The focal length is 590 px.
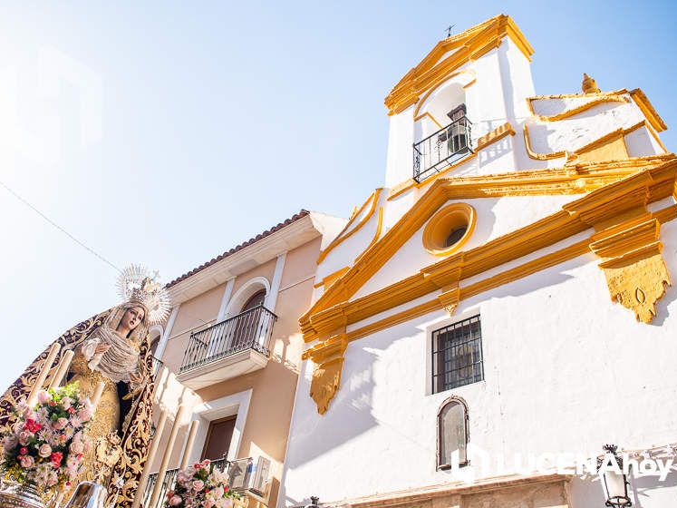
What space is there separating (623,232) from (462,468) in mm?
3011

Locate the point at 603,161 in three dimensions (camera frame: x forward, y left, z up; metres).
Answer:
(7.12, -3.17, 1.10)

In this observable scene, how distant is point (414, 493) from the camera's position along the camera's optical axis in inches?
241

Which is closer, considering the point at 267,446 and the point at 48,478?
the point at 48,478

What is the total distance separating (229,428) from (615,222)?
6.74m

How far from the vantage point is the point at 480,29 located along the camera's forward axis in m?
10.9

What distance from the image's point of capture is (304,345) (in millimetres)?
9301

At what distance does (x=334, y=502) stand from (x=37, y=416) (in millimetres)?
4231

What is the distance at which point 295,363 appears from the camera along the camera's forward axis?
9243mm

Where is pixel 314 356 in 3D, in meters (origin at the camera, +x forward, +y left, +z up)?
(8.77, 0.37, -1.53)

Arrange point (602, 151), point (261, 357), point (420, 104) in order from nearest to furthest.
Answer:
point (602, 151) → point (261, 357) → point (420, 104)

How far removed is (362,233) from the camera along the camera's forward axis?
10.1m

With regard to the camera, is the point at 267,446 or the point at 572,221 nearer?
the point at 572,221

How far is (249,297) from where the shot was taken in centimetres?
1187

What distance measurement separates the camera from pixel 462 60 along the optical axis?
11.1m

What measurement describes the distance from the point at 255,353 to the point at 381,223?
299 centimetres

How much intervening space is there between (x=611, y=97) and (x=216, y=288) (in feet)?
27.6

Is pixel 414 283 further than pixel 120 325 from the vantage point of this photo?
Yes

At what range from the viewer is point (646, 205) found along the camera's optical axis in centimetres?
641

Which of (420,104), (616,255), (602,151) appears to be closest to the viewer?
(616,255)

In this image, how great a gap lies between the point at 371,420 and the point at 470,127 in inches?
199

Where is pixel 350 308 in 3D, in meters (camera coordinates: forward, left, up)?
(8.69, -0.17, -0.81)

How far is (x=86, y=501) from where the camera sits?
10.0 ft
